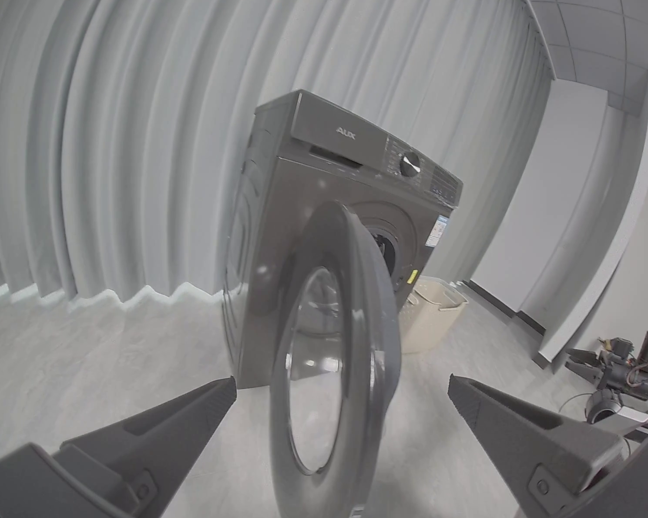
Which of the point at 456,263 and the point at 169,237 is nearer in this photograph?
the point at 169,237

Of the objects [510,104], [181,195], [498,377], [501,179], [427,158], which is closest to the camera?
[427,158]

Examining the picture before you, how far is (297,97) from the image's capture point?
1.117ft

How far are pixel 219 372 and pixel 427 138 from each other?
5.033ft

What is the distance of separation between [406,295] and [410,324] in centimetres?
29.6

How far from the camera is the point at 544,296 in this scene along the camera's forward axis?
1.898 metres

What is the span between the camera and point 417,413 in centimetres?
76.7

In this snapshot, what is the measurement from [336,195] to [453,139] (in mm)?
1288

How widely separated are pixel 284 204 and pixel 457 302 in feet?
3.797

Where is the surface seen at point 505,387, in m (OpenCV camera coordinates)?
(1.105, 0.786, 1.007)

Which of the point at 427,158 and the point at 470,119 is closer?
the point at 427,158

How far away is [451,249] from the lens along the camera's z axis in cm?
189.4

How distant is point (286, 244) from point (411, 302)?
771 mm

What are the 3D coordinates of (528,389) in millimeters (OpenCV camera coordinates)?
(1369, 871, 1025)

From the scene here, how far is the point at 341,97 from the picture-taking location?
821mm

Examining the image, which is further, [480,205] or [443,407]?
[480,205]

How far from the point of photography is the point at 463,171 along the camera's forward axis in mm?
1437

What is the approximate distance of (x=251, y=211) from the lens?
1.622 feet

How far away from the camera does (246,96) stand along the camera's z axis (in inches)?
26.68

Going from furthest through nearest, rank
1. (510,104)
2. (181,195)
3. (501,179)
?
(501,179) → (510,104) → (181,195)

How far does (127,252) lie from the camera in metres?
0.738

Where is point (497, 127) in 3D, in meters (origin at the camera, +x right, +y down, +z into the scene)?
(1.356, -1.067, 1.353)

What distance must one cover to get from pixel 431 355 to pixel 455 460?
607mm
